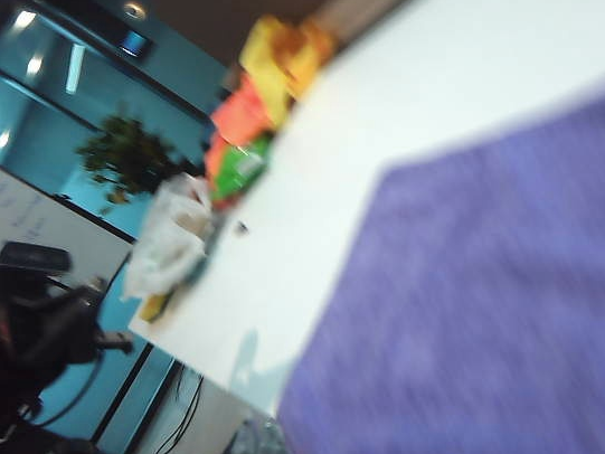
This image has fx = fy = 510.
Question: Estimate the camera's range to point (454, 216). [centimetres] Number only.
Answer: 38.7

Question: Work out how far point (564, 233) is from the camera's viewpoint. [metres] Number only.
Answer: 0.293

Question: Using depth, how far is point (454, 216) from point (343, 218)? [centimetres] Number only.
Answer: 18.3

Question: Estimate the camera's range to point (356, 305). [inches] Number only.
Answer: 17.2

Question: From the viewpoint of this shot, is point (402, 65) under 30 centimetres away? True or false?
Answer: False

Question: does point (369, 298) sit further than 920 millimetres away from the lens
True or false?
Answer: False

